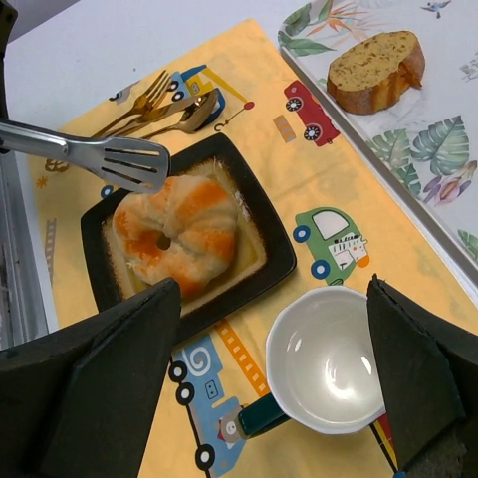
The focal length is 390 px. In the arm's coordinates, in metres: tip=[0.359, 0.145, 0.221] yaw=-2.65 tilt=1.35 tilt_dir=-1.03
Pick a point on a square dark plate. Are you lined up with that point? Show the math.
Square dark plate: at (217, 146)
Where the gripper would land if lowered vertically: (319, 348)
Gap right in the image ≈ -0.116 m
Gap up in the image ≈ 0.235 m
Image right, in the arm's axes = (cos(yaw), sin(yaw)) = (cos(-2.65), sin(-2.65)) = (-0.882, -0.472)
Image up, in the arm's axes = (-sin(yaw), cos(yaw)) = (0.472, -0.882)
Move = gap right · image right + gap up · image up = -0.116 · (-0.882, -0.472) + 0.235 · (0.472, -0.882) = (0.213, -0.153) m
New position = tip + move = (0.359, 0.145) + (0.213, -0.153) = (0.572, -0.008) m
Length of the move = √(0.213² + (-0.153)²) = 0.262 m
Lined up (within 0.02 m)? 0.262 ≥ 0.02, so no
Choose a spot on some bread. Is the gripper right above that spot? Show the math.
Bread: at (367, 79)
Where the gripper would land if lowered vertically: (319, 348)
Gap right in the image ≈ 0.052 m
Gap up in the image ≈ 0.286 m
Image right, in the arm's axes = (cos(yaw), sin(yaw)) = (cos(-2.65), sin(-2.65)) = (-0.882, -0.472)
Image up, in the arm's axes = (-sin(yaw), cos(yaw)) = (0.472, -0.882)
Move = gap right · image right + gap up · image up = 0.052 · (-0.882, -0.472) + 0.286 · (0.472, -0.882) = (0.089, -0.277) m
New position = tip + move = (0.359, 0.145) + (0.089, -0.277) = (0.448, -0.132) m
Length of the move = √(0.089² + (-0.277)²) = 0.291 m
Lined up (within 0.02 m)? 0.291 ≥ 0.02, so no
